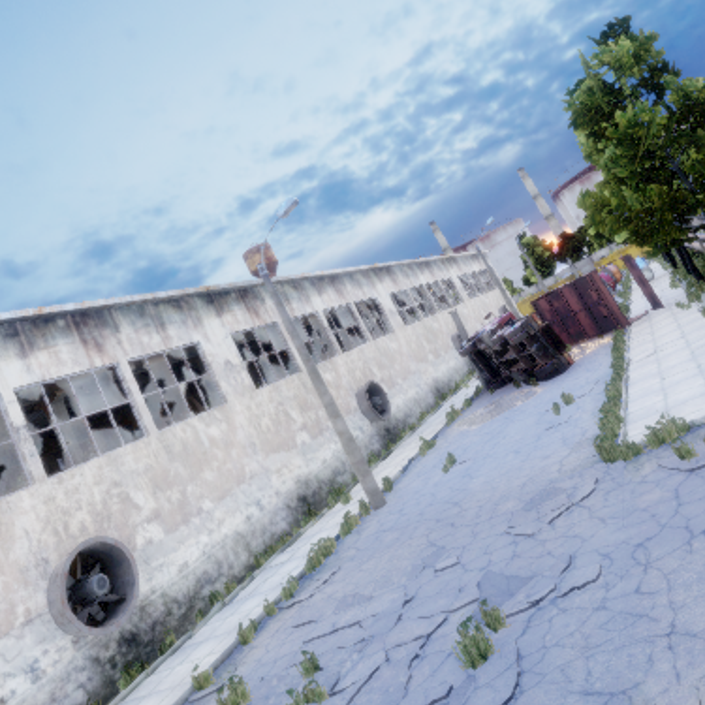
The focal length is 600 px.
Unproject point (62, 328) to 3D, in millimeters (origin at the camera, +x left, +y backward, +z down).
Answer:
(8987, -18577, -854)

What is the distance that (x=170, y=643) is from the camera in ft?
55.8

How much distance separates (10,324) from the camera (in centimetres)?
1716

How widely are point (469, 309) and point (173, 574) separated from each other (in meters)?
41.4

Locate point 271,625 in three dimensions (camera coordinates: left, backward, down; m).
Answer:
(1.85, -14.80, 6.00)

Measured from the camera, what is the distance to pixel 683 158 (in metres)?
16.7

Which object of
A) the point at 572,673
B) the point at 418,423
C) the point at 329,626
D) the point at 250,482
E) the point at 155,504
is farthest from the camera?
the point at 418,423

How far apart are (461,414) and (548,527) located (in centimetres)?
1907

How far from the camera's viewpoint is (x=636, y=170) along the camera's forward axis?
1594 cm

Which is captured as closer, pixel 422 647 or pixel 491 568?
pixel 422 647

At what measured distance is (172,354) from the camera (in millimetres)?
26217

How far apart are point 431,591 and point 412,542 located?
3370mm

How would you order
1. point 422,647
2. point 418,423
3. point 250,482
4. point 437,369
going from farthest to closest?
1. point 437,369
2. point 418,423
3. point 250,482
4. point 422,647

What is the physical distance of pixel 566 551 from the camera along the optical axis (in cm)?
1040

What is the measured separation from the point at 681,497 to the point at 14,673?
45.9 ft

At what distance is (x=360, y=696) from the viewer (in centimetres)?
946

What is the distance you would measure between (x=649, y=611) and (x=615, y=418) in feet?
25.8

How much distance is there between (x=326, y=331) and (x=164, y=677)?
63.2 feet

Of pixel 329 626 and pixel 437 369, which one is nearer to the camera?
pixel 329 626

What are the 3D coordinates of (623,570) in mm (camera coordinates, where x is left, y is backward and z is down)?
(-3697, -8943, 2887)

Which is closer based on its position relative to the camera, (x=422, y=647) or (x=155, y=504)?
(x=422, y=647)

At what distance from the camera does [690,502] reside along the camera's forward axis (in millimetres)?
9732

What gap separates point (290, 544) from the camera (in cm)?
2203
